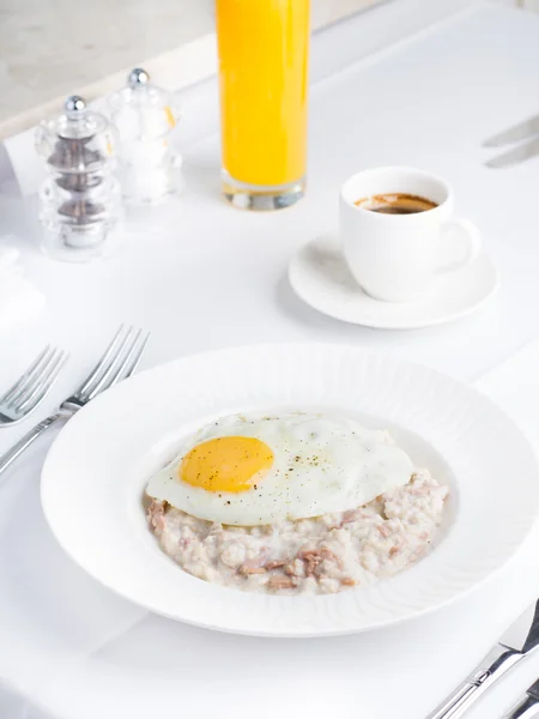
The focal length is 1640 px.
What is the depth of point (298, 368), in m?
0.913
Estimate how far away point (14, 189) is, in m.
1.150
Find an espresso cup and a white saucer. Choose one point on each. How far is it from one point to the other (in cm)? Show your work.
Espresso cup: at (404, 235), depth: about 97.7 cm
White saucer: at (368, 312), depth: about 99.1 cm
Gap in the image plane: about 5.0 cm
Depth gap = 99.1 - 97.7 = 1.4 cm
Straight-line distance = sqrt(gap in the image plane^2 + depth gap^2) = sqrt(5.0^2 + 1.4^2) = 5.2 cm
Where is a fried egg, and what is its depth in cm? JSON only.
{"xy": [280, 467], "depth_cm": 82.7}
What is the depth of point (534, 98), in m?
1.270
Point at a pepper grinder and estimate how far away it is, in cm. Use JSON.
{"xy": [79, 183], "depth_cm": 107.6}
